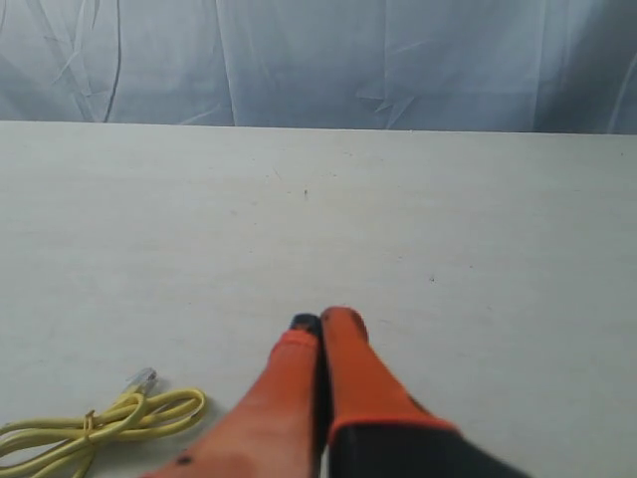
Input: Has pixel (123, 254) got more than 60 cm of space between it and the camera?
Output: No.
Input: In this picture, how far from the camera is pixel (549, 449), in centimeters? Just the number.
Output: 28.4
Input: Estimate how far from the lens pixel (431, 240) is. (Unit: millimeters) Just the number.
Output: 453
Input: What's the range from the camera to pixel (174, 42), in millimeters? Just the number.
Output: 764
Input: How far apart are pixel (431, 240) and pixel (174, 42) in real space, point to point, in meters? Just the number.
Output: 0.537
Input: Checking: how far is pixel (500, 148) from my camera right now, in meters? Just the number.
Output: 0.609
